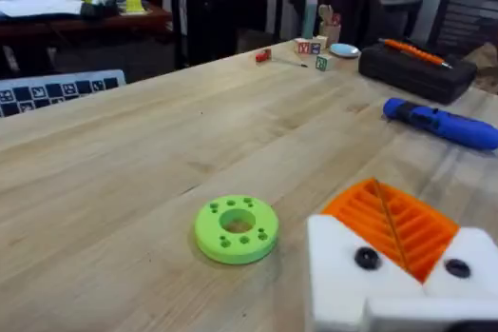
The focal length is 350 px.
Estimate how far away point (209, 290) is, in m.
0.321
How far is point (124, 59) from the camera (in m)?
2.976
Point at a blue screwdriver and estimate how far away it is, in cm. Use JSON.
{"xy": [444, 124], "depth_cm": 60.1}
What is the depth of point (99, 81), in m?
1.434
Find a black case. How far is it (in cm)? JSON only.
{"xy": [418, 70], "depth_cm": 74.7}
